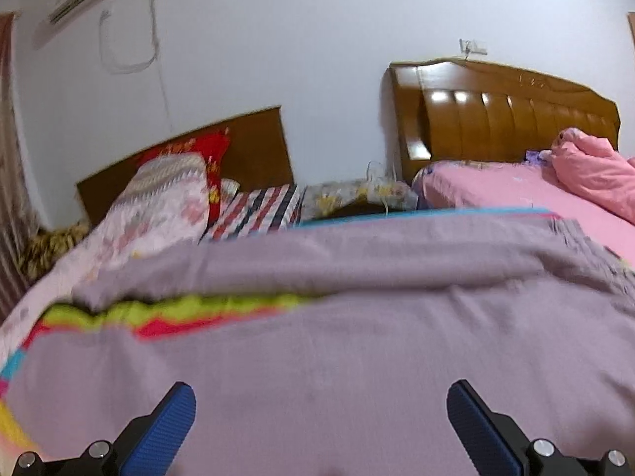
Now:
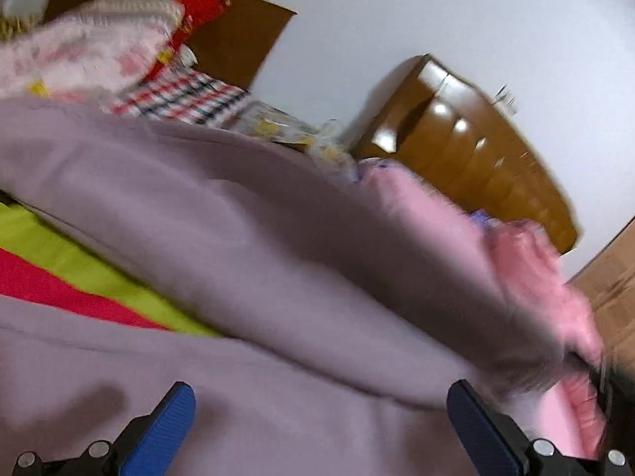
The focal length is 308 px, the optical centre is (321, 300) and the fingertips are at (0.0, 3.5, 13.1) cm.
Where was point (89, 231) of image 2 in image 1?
[237, 285]
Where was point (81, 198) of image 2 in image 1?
[223, 274]
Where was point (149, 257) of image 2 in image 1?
[277, 279]
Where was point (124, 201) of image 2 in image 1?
[251, 265]
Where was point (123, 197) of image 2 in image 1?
[250, 263]
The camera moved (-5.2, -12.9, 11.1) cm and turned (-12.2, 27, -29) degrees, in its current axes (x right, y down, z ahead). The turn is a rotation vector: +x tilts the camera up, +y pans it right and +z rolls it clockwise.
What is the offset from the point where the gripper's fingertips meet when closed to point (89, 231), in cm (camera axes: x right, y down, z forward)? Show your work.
Same point in image 1: (237, 285)
Lens distortion: too large to triangulate
Depth: about 16.7 cm
Right of the camera: about -16.4 cm
Down from the camera: about -4.9 cm
Offset = (right, down, depth) - fingertips = (-16.4, -4.9, 16.7) - (0.0, 3.5, 13.1) = (-16.4, -8.4, 3.6) cm
Between the fingers? no
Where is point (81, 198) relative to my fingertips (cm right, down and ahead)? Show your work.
Same point in image 1: (223, 274)
Lens distortion: too large to triangulate
Depth: about 16.7 cm
Right of the camera: about -17.9 cm
Down from the camera: about -7.6 cm
Offset = (right, down, depth) - fingertips = (-17.9, -7.6, 16.7) - (0.0, 3.5, 13.1) = (-17.9, -11.1, 3.6) cm
Between the fingers? no
